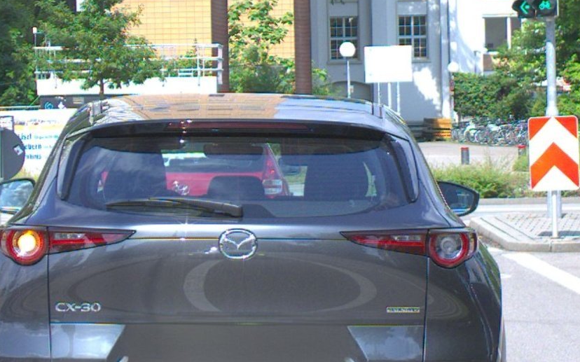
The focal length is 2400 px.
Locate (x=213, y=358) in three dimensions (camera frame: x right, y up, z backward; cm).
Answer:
(-24, -55, -754)

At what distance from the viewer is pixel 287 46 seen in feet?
257

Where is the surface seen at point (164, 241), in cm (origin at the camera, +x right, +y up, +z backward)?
(-38, -18, -721)

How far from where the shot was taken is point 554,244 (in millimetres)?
24569

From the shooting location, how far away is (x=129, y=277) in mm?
7249

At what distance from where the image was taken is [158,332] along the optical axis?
287 inches

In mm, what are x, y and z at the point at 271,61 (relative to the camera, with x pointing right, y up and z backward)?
(-578, 3694, -74970)

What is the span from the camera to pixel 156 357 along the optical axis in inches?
285

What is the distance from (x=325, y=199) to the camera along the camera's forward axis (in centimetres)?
790

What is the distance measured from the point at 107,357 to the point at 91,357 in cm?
6

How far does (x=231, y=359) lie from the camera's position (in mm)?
7545

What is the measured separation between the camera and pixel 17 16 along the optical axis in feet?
234

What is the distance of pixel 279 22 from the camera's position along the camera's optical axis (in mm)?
78052
